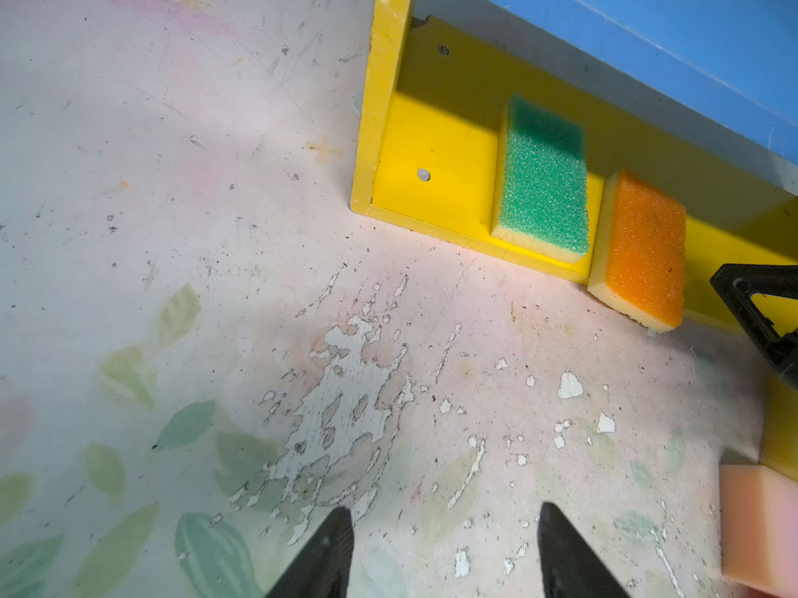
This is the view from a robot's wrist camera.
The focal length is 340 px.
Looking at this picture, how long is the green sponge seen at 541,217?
approx. 5 inches

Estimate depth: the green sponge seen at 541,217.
approx. 9 inches

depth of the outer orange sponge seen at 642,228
approx. 10 inches

